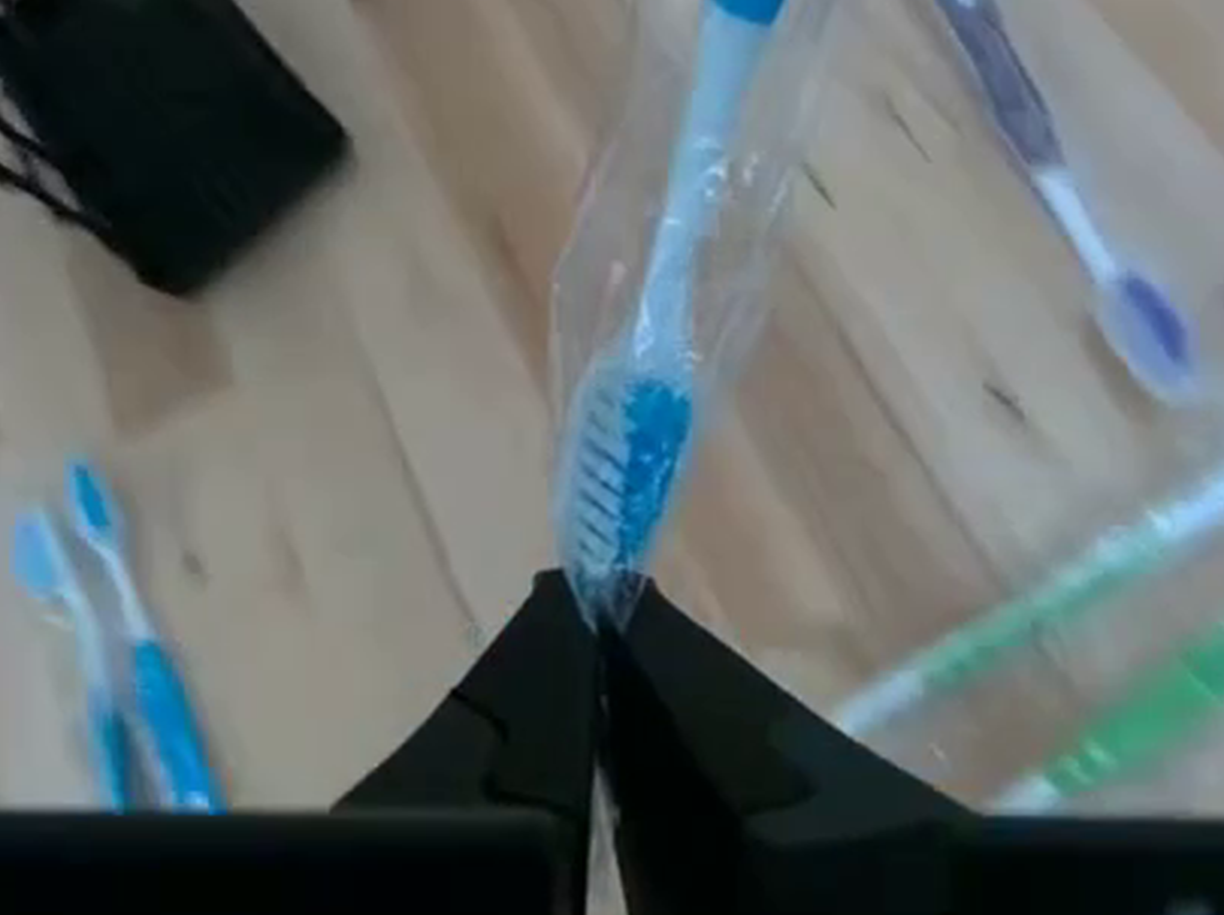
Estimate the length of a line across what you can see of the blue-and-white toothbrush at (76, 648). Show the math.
Physical size: about 9.1 cm
Edge pixels: (25, 515), (129, 783)
Size in pixels = sqrt((129 - 25)^2 + (783 - 515)^2) = 287 px
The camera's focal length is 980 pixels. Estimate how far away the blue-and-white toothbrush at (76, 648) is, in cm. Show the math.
Depth = focal length * physical size / size in pixels = 980 * 9.1 / 287 = 31.1 cm
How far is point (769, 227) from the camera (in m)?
0.270
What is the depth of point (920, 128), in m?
0.262
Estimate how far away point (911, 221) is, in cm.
25.7
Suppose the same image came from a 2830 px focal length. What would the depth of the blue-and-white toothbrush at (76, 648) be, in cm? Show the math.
Depth = focal length * physical size / size in pixels = 2830 * 9.1 / 287 = 89.7 cm
